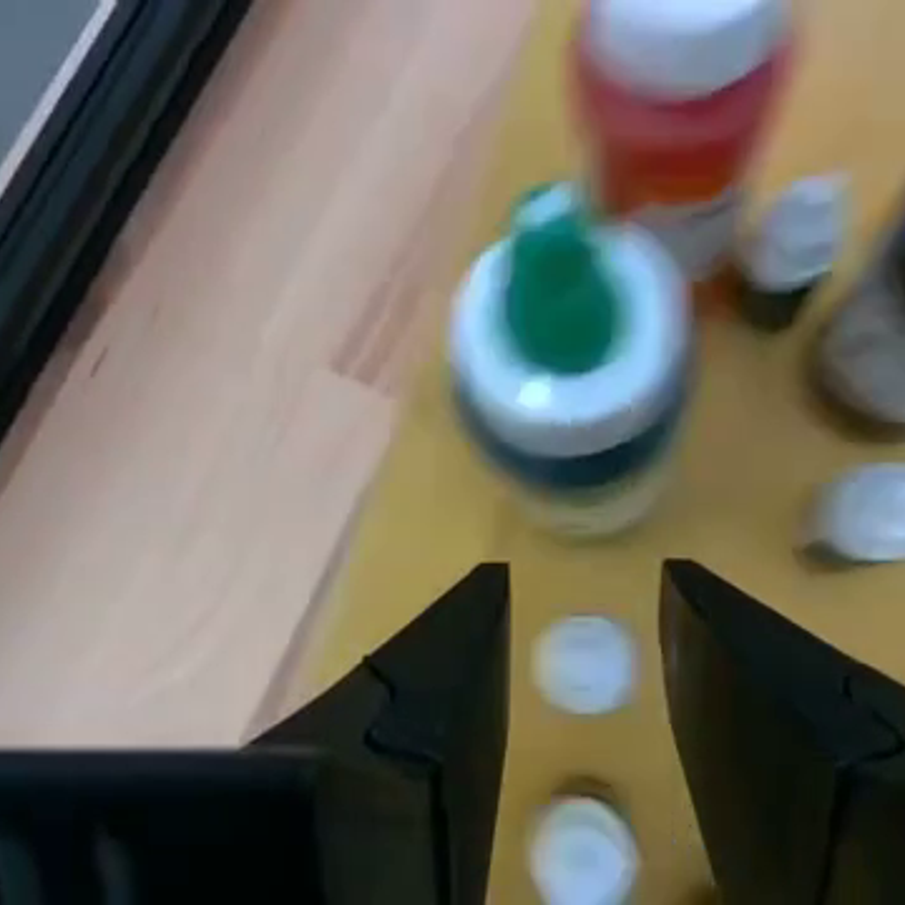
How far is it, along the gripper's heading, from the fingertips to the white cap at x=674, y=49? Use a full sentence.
Along the tool axis, the white cap at x=674, y=49 sits beyond the tool tip by 0.02 metres.

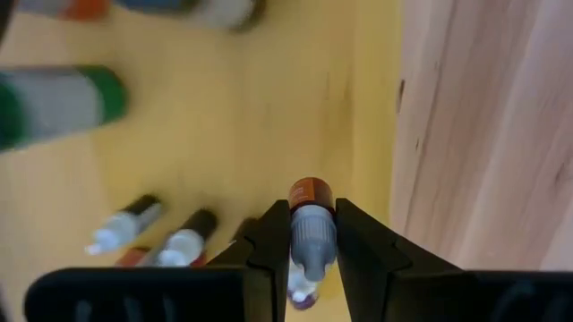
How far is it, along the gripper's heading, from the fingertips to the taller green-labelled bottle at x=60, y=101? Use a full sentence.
Along the tool axis, the taller green-labelled bottle at x=60, y=101 sits beyond the tool tip by 0.03 metres.

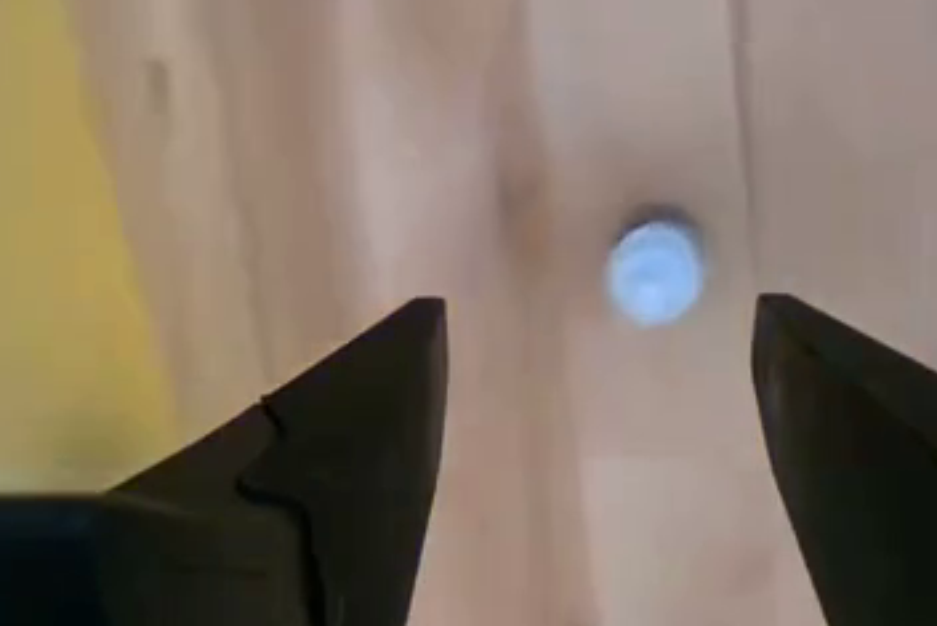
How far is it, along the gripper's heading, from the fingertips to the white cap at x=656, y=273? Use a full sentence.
Along the tool axis, the white cap at x=656, y=273 sits beyond the tool tip by 0.05 metres.

